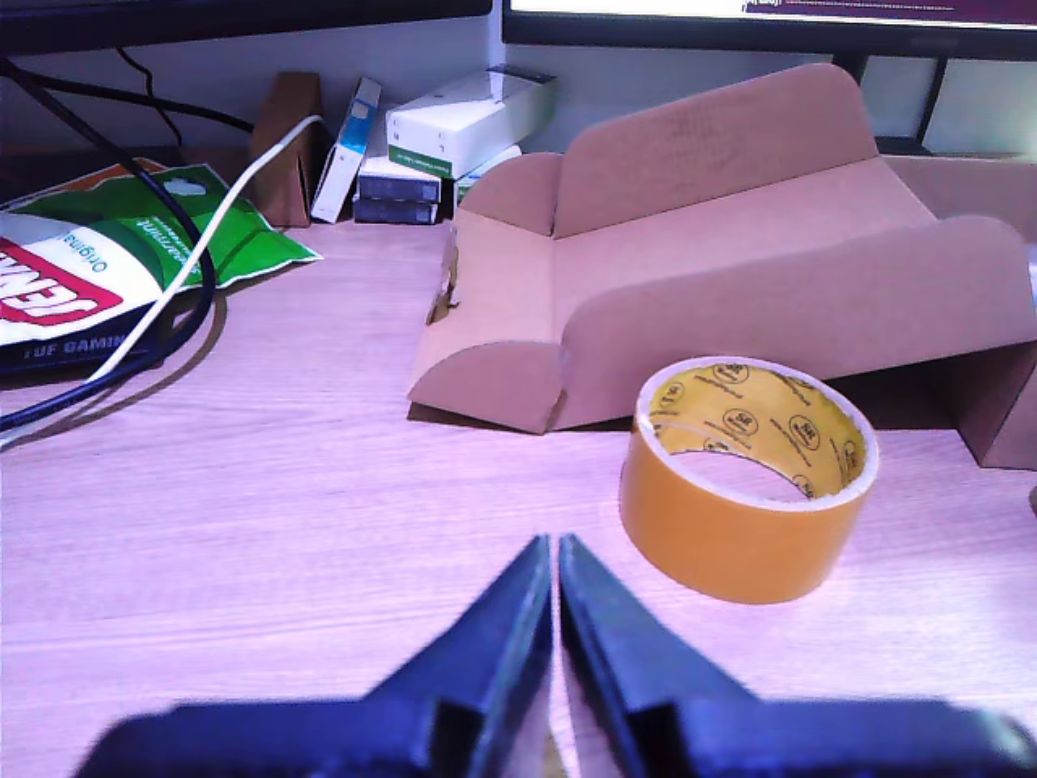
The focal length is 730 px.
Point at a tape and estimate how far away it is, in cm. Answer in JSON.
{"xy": [736, 547], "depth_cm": 24.0}
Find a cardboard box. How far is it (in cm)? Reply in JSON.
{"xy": [600, 242], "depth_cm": 46.2}
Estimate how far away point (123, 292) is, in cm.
37.4
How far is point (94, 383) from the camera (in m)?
0.32
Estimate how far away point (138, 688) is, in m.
0.23
